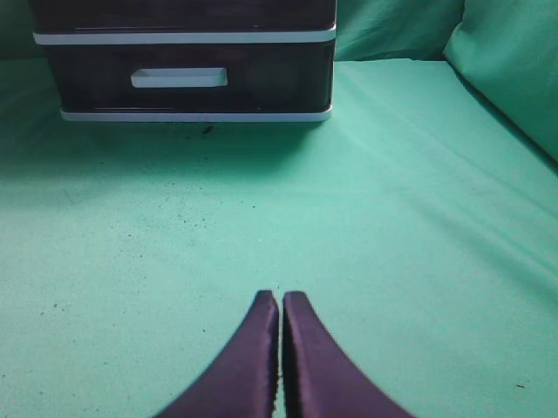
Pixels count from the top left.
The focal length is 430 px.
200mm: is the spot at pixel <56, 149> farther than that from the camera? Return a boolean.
true

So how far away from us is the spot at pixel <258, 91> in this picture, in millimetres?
In this image, the depth of the spot at pixel <258, 91> is roughly 477mm.

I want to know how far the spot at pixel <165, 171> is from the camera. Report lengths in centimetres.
From the viewpoint of this photo, the spot at pixel <165, 171> is 42.2cm away.

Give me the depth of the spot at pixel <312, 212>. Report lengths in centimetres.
Measured from the camera, the spot at pixel <312, 212> is 36.0cm away.

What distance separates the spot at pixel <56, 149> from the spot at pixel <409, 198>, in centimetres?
The segment joining the spot at pixel <56, 149> and the spot at pixel <409, 198> has a length of 37.1cm.

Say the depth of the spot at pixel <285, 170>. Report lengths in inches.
The estimated depth of the spot at pixel <285, 170> from the camera is 16.3in.

